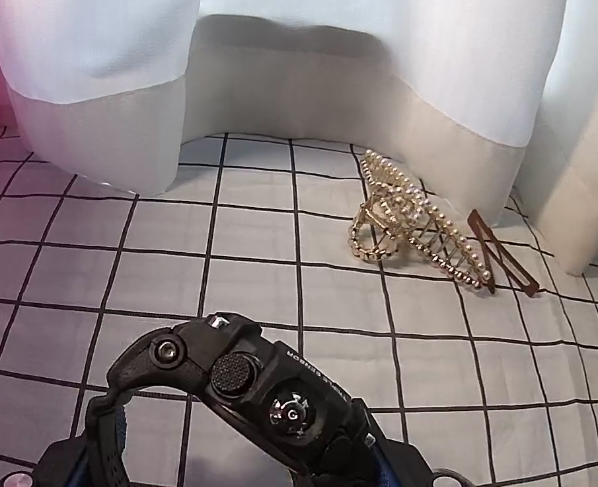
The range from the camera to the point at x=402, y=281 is 22 cm.
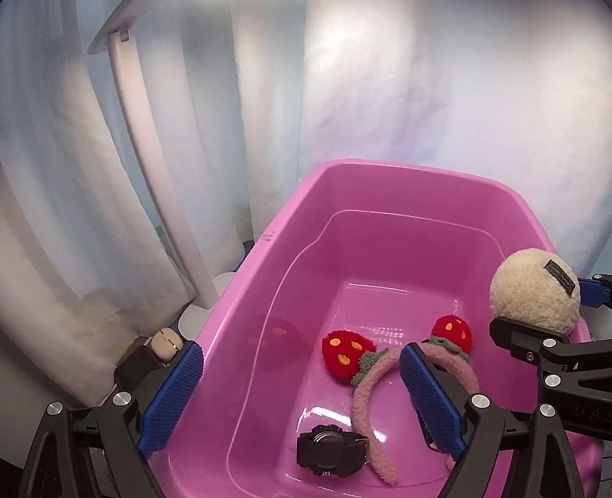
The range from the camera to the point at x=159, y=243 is 29 cm.
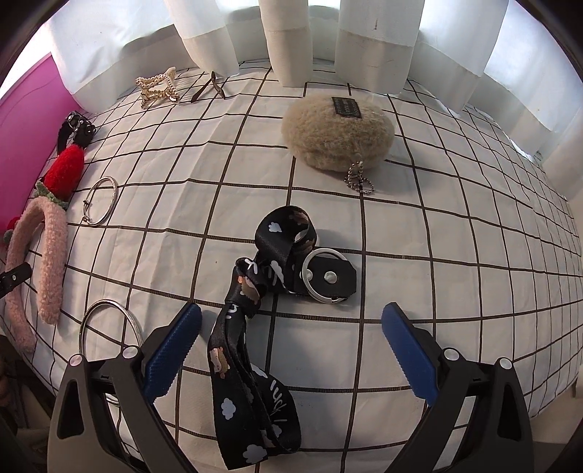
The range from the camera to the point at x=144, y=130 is 17 cm.
